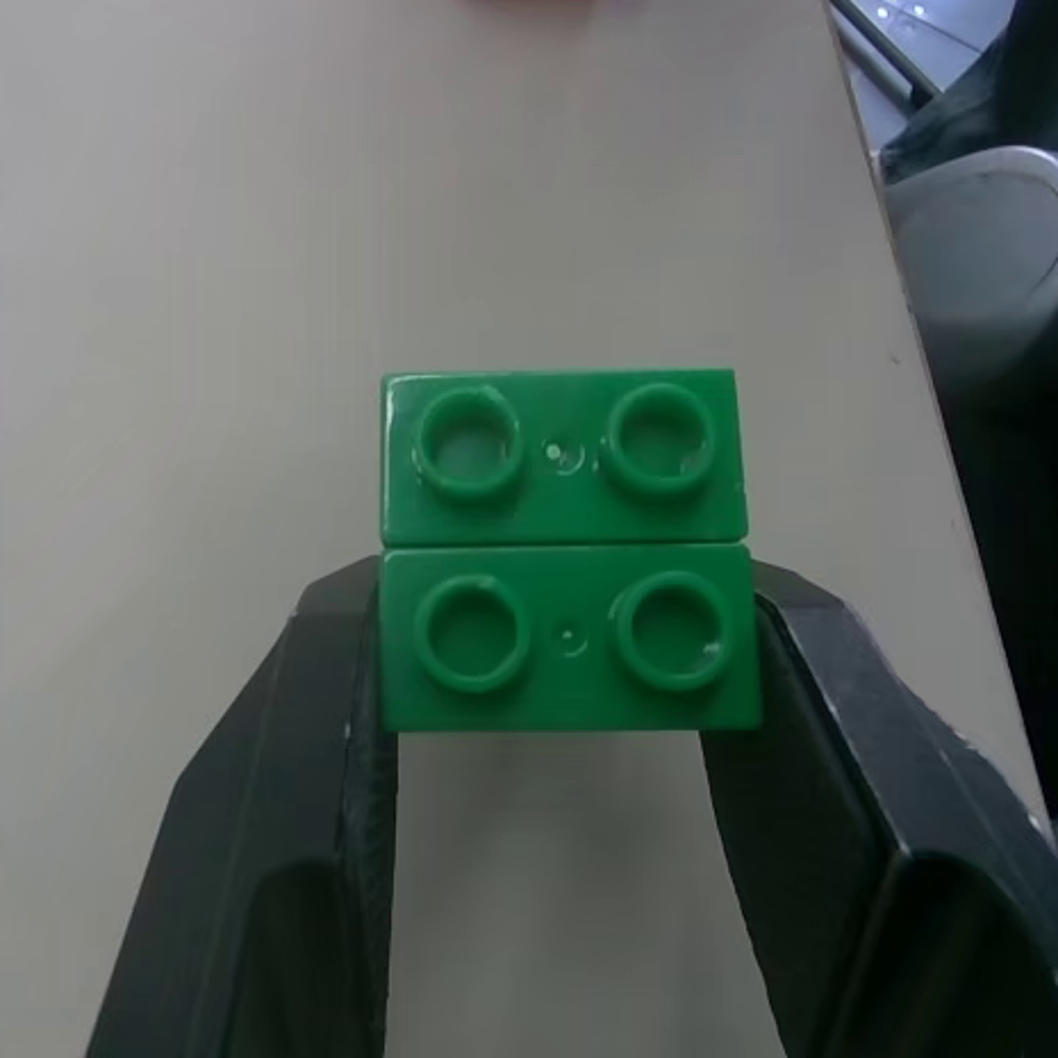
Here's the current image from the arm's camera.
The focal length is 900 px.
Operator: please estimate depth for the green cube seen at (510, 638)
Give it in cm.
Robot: 8.1
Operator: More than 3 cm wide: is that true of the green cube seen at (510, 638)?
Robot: Nope.
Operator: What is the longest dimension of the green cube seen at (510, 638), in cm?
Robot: 3.3
